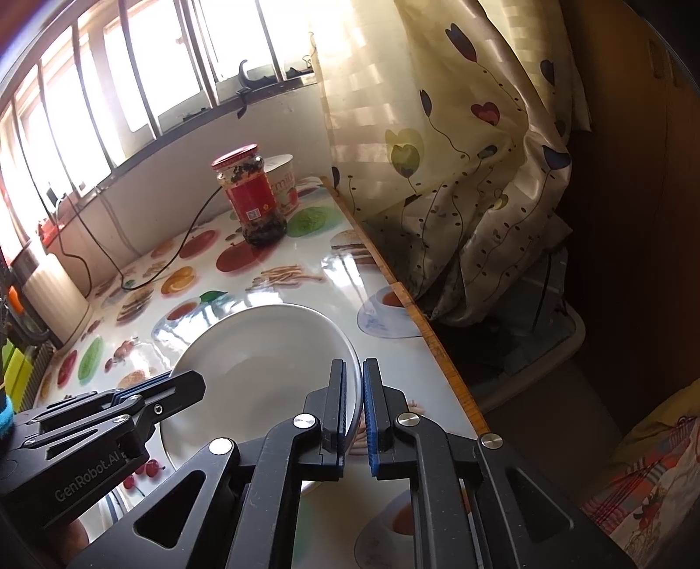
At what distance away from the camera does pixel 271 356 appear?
153mm

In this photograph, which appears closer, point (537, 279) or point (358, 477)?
point (358, 477)

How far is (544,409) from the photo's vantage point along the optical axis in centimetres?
56.3

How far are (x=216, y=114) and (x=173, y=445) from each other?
21.94 inches

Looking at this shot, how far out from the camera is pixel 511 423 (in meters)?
0.57

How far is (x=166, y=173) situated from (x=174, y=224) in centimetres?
12.4

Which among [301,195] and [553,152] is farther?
[301,195]

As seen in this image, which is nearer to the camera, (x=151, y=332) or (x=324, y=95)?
(x=151, y=332)

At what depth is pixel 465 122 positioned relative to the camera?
33.4 centimetres

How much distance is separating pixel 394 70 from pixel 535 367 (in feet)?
1.98

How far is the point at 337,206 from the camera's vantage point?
39.7 centimetres

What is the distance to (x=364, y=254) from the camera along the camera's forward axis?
0.29m

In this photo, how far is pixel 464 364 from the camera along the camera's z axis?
489mm

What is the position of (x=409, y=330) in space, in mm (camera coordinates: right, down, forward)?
(46, 26, 204)

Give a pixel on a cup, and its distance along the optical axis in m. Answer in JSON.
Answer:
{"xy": [285, 180], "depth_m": 0.386}

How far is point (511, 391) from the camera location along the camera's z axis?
46.2cm

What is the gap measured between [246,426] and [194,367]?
4.8 cm

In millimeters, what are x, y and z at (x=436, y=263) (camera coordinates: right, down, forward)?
(136, -53, 406)
